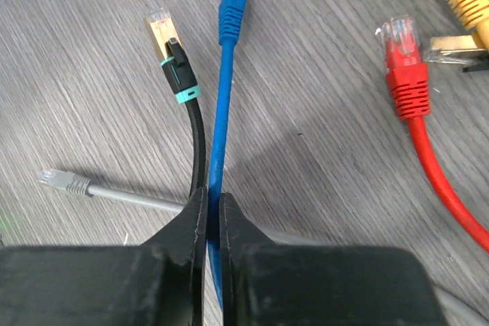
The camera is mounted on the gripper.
the red plug at pixel (407, 75) max extent = 44 mm.
the yellow plug at pixel (483, 16) depth (from camera) = 107 mm.
lens-to-red plug at pixel (407, 75) distance = 122 mm.
